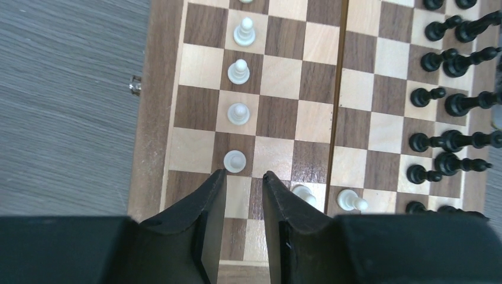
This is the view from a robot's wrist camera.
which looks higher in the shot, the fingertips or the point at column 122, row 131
The point at column 122, row 131.
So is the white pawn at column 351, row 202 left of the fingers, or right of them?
Right.
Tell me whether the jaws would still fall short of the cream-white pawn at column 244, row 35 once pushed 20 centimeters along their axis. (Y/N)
N.
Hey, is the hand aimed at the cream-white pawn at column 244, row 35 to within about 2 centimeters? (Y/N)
N.
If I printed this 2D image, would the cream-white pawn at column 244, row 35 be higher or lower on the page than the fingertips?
Higher.
